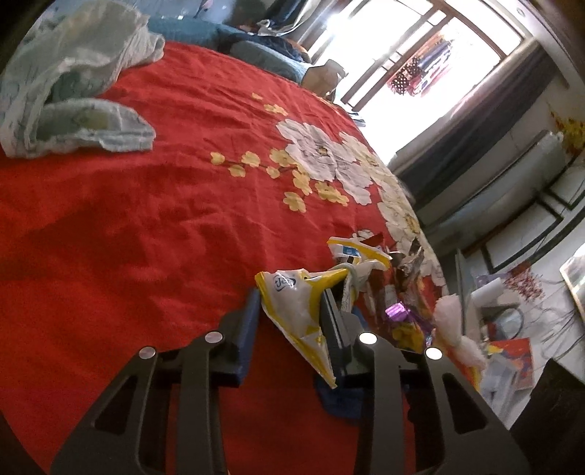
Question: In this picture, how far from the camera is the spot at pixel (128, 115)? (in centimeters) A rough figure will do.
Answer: 13 cm or so.

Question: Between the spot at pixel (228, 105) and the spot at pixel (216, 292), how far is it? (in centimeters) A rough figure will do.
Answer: My estimate is 23 cm.

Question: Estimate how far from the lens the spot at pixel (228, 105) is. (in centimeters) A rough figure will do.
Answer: It's roughly 23 cm from the lens.

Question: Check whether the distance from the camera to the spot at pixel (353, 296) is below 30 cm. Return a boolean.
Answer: true

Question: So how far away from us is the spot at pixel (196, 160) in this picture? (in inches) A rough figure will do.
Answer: The camera is 6 in from the spot at pixel (196, 160).

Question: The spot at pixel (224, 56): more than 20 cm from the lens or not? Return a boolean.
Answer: true

